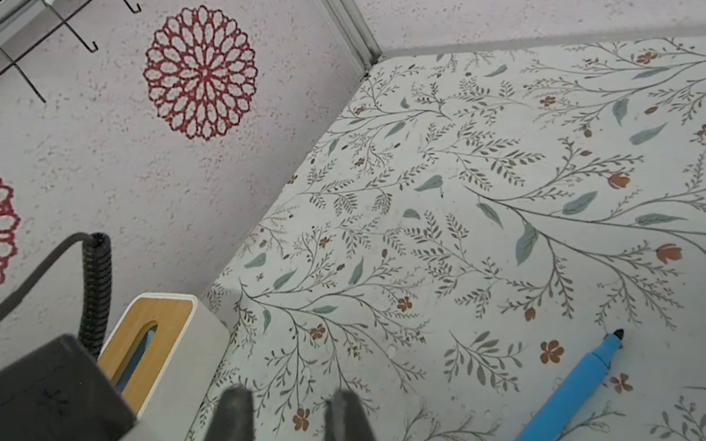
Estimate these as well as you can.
**Question:** please estimate depth for the surface at (126, 262)
A. 652 millimetres
B. 1113 millimetres
C. 224 millimetres
D. 382 millimetres
**Answer:** A

**Question:** Is the blue pen at (560, 410) nearer the camera than the surface at (305, 245), or is it the reverse?
A. the surface at (305, 245)
B. the blue pen at (560, 410)
**Answer:** B

**Question:** For the surface at (8, 93) and the surface at (144, 436), how much farther from the camera is the first?
A. 662 millimetres
B. 404 millimetres
**Answer:** B

